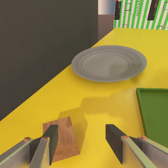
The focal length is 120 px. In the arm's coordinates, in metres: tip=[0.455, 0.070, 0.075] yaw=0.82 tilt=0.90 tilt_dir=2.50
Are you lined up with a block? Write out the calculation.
Block: at (65, 139)
Going straight down, the gripper lands at: (86, 157)
Error right in the picture ~ -0.028 m
Error up in the picture ~ 0.009 m
Picture right, in the arm's axes = (cos(yaw), sin(yaw)) = (cos(0.82), sin(0.82)) = (0.682, 0.731)
Picture up, in the arm's axes = (-sin(yaw), cos(yaw)) = (-0.731, 0.682)
Move = error right * picture right + error up * picture up = -0.028 * (0.682, 0.731) + 0.009 * (-0.731, 0.682) = (-0.026, -0.014) m
New position = tip + move = (0.455, 0.070) + (-0.026, -0.014) = (0.429, 0.056) m
Distance to move = sqrt((-0.026)**2 + (-0.014)**2) = 0.030 m
Lined up (within 0.02 m)? 0.030 >= 0.02, so no
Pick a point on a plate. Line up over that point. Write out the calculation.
Plate: at (109, 63)
Going straight down, the gripper lands at: (86, 157)
Error right in the picture ~ 0.095 m
Error up in the picture ~ 0.278 m
Picture right, in the arm's axes = (cos(yaw), sin(yaw)) = (cos(0.82), sin(0.82)) = (0.682, 0.731)
Picture up, in the arm's axes = (-sin(yaw), cos(yaw)) = (-0.731, 0.682)
Move = error right * picture right + error up * picture up = 0.095 * (0.682, 0.731) + 0.278 * (-0.731, 0.682) = (-0.138, 0.259) m
New position = tip + move = (0.455, 0.070) + (-0.138, 0.259) = (0.317, 0.329) m
Distance to move = sqrt((-0.138)**2 + 0.259**2) = 0.293 m
Lined up already (within 0.02 m)? 0.293 >= 0.02, so no
